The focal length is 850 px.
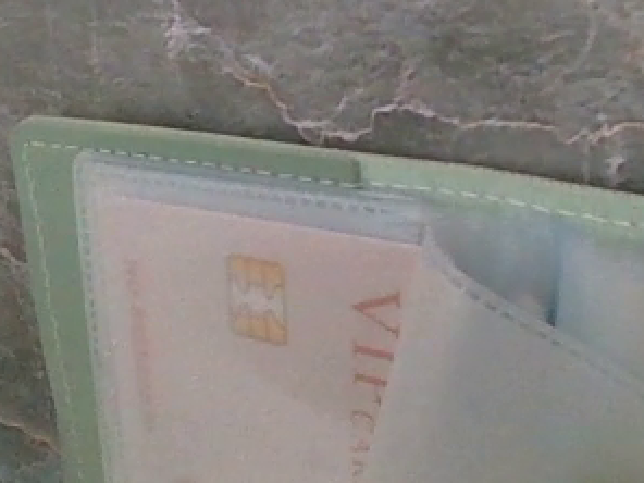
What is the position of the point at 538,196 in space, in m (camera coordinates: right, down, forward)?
(0.024, -0.005, 0.093)

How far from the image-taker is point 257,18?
0.363 feet

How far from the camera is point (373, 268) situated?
10.4cm

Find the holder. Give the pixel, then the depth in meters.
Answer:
(207, 149), 0.119 meters

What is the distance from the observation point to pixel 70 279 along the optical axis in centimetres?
14.6

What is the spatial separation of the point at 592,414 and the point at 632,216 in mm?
23

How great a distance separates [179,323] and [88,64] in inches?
1.65

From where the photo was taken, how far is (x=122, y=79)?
0.13 m

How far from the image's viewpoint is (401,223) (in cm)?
10.0

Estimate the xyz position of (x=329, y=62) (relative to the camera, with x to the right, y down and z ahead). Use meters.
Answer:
(0.001, -0.022, 0.106)

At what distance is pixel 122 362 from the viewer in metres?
0.14

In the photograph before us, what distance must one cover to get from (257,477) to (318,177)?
46 millimetres

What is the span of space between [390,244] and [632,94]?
0.03 m

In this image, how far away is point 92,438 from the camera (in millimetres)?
154

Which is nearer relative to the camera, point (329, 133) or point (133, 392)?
point (329, 133)

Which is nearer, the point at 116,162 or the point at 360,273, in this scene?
the point at 360,273

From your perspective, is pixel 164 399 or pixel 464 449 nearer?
pixel 464 449

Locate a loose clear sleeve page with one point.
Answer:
(555, 438)

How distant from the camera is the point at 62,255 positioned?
0.479 ft
